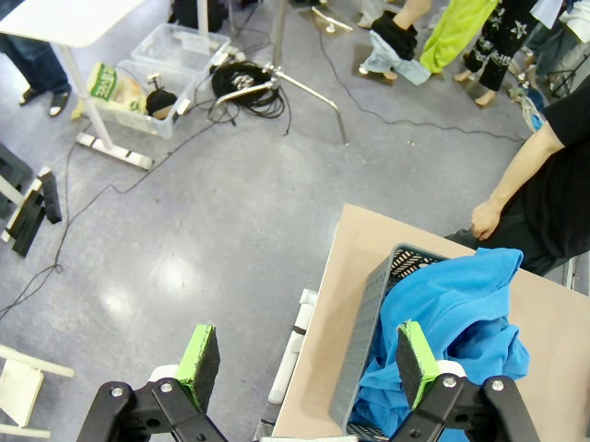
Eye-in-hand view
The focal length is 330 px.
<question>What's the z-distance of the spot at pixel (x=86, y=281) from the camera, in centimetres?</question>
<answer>That's 130.1 cm.</answer>
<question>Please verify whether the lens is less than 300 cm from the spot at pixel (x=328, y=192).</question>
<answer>Yes</answer>
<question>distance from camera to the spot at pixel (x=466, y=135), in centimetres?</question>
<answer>Roughly 195.7 cm from the viewpoint.</answer>
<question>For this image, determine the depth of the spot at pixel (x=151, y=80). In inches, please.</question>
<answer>Roughly 62.7 in.</answer>
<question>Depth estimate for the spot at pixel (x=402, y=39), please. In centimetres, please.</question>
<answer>Depth: 166.8 cm.</answer>
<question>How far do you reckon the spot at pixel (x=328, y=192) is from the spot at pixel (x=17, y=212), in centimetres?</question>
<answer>~164.2 cm</answer>
